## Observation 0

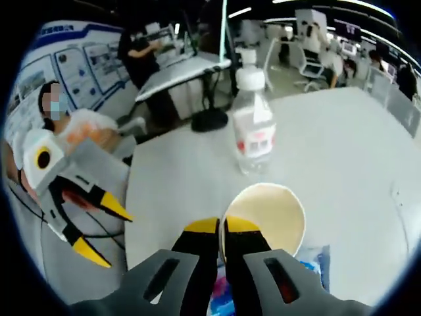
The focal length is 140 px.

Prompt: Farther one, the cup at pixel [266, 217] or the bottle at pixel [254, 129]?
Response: the bottle

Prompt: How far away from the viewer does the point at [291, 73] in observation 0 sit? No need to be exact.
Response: about 2484mm

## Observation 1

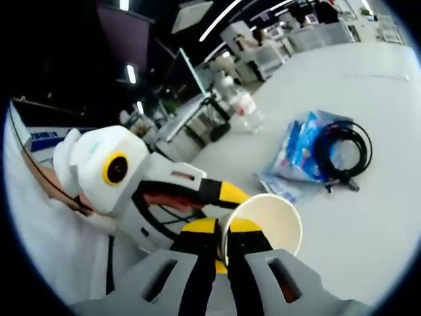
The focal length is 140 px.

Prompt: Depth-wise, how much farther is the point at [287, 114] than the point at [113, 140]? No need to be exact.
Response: about 273mm

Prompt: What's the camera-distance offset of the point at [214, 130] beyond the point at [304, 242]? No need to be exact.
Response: about 416mm

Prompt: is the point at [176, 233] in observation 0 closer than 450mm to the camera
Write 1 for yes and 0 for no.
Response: 1

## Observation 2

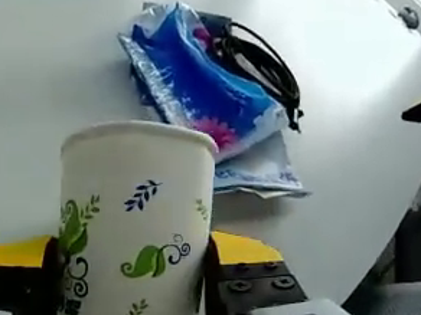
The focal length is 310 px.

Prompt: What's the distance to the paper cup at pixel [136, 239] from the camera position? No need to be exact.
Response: about 90mm

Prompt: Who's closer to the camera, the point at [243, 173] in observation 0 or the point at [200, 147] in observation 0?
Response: the point at [243, 173] in observation 0

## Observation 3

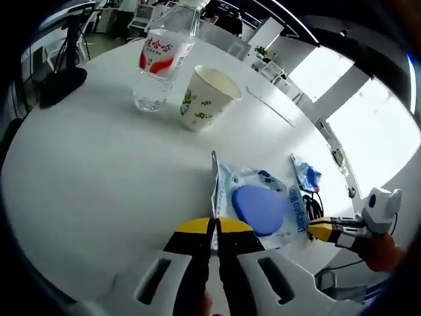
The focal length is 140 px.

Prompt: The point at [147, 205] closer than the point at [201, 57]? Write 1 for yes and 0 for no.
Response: 1

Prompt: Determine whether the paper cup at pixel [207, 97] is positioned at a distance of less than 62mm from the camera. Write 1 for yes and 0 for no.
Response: 0

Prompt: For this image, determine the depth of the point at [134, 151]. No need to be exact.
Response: about 139mm

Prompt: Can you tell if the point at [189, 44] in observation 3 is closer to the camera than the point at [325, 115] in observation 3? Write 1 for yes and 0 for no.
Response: 1

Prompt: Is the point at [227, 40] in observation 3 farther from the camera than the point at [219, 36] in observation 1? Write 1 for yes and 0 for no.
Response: 0

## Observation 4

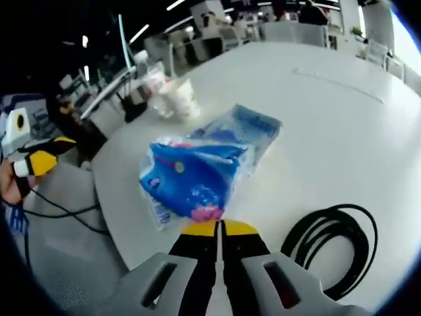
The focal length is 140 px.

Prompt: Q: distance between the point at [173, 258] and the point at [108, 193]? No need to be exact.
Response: about 278mm

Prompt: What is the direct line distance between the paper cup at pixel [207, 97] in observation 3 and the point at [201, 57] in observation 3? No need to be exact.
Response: about 414mm

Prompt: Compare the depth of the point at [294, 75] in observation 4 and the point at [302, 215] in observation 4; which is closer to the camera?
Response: the point at [302, 215] in observation 4

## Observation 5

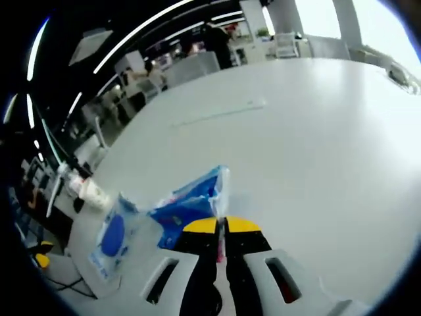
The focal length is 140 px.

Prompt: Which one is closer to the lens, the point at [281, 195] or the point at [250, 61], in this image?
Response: the point at [281, 195]

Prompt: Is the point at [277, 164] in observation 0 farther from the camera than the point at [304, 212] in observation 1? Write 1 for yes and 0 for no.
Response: 1

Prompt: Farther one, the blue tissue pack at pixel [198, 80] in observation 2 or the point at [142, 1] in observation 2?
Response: the point at [142, 1] in observation 2

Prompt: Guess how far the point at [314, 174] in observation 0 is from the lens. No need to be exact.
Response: about 213mm

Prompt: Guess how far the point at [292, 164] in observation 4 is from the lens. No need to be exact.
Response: about 159mm

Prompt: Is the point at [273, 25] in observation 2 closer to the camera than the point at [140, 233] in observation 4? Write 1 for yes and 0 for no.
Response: 0

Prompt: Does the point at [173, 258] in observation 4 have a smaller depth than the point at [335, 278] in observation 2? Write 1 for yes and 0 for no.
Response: 1

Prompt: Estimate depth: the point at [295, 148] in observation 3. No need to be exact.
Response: about 403mm

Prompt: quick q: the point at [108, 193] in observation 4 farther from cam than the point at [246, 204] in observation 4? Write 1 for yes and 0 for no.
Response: 1

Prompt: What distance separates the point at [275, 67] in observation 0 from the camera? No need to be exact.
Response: about 2878mm

